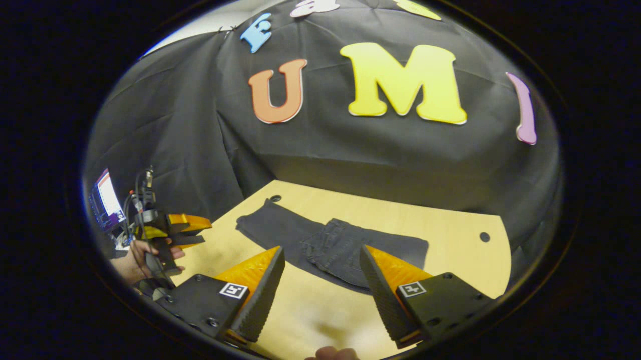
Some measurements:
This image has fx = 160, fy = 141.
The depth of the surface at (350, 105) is 18.3 inches.
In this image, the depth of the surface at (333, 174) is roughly 25.2 inches.
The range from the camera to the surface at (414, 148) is 16.7 inches.
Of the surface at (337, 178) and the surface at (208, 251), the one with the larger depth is the surface at (337, 178).
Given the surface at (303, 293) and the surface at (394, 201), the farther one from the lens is the surface at (394, 201).
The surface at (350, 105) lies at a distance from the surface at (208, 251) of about 28.9 inches.
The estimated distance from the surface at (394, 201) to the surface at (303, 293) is 19.0 inches.
